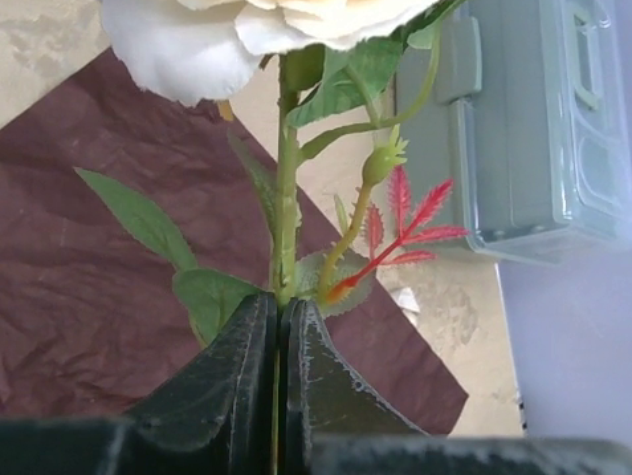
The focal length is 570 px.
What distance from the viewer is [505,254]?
635 mm

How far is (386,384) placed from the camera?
639mm

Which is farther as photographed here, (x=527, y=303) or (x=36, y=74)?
(x=527, y=303)

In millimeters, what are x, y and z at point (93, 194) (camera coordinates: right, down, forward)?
(-176, -34, 450)

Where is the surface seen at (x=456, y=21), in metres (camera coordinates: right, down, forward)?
(0.160, -0.246, 0.641)

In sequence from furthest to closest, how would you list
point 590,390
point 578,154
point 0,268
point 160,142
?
1. point 590,390
2. point 578,154
3. point 160,142
4. point 0,268

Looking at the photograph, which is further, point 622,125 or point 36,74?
point 622,125

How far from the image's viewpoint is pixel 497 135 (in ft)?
1.975

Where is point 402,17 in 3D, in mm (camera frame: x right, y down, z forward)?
(16, -40, 101)

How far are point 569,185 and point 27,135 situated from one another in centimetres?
48.3

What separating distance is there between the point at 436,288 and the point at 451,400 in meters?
0.137

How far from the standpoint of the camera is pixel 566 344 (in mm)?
840

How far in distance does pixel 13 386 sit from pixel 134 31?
359mm

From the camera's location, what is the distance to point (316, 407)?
0.077 metres

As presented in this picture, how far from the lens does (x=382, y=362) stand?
0.639 metres

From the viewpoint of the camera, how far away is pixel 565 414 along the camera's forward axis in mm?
850

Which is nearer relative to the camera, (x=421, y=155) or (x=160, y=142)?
(x=160, y=142)

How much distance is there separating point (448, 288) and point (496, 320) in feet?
0.401

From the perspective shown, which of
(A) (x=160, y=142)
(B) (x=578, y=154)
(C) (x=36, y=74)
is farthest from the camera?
(B) (x=578, y=154)

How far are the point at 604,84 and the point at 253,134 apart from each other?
0.412 meters

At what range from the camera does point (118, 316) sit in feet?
1.488

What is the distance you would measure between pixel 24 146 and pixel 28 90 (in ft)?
0.149

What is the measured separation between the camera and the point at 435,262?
0.747 m
